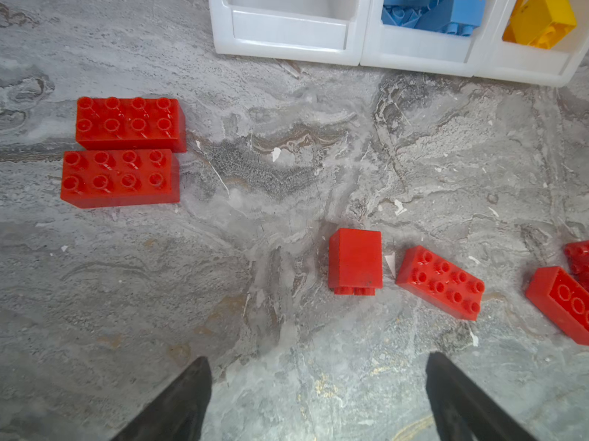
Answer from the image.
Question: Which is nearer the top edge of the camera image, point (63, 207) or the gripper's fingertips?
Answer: Point (63, 207)

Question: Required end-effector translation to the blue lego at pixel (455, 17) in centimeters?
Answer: Right 12.0 centimeters, up 14.3 centimeters, forward 20.2 centimeters

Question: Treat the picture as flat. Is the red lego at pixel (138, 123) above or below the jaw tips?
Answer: Above

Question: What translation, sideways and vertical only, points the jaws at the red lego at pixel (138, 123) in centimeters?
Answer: Left 12.5 centimeters, up 7.1 centimeters

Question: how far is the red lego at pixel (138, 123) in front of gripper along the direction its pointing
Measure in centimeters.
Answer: 12.8 centimeters

